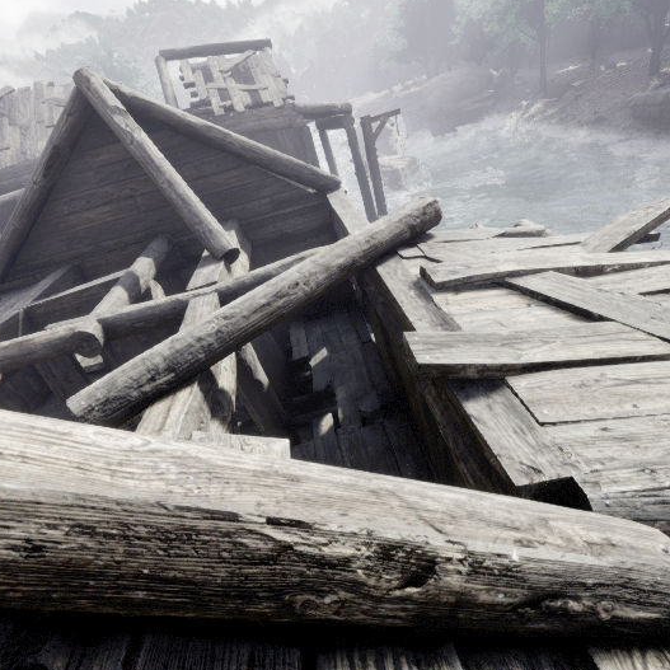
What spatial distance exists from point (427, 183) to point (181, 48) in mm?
17586

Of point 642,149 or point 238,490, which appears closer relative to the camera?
point 238,490

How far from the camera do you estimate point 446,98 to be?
44.9m

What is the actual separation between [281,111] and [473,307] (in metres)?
16.1

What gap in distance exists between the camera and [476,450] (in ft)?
8.72

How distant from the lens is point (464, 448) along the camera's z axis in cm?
291

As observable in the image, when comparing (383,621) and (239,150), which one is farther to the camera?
(239,150)

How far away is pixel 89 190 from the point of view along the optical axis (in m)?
8.97

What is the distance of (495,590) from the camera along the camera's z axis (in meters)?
1.16

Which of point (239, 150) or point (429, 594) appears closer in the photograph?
point (429, 594)

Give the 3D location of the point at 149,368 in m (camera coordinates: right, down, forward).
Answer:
(-1.64, 0.30, 3.54)

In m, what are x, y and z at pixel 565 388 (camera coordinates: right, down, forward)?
(1.46, 0.35, 2.61)

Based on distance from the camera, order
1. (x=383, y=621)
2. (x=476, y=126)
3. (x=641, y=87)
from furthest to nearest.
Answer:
(x=476, y=126) → (x=641, y=87) → (x=383, y=621)

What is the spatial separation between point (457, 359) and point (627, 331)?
56.4 inches

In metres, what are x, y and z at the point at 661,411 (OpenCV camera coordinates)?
(1.92, 0.46, 2.42)

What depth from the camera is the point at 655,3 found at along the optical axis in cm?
2744

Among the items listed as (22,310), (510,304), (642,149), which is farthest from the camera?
(642,149)

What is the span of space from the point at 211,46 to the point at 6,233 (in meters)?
15.0

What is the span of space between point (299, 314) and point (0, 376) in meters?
6.72

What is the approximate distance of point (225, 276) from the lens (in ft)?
21.8

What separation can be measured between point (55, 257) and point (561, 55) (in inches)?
2542

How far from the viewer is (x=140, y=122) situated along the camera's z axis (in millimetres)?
8533

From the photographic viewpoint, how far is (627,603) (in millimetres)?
1313
